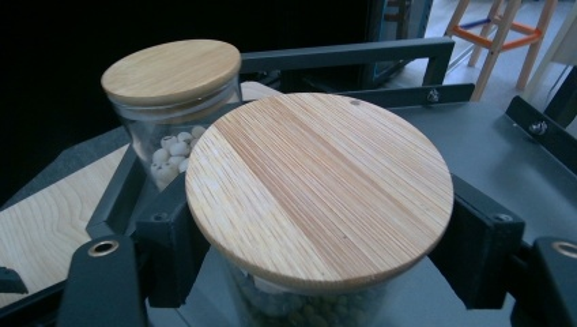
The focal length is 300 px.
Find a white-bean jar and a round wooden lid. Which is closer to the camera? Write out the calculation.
White-bean jar: pixel (169, 85), depth ≈ 12.2 cm
Round wooden lid: pixel (319, 185), depth ≈ 6.5 cm
Comparison: 6.5 < 12.2
Closer: round wooden lid
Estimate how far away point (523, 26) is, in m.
1.400
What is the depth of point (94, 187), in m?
0.388
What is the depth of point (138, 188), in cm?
18.7
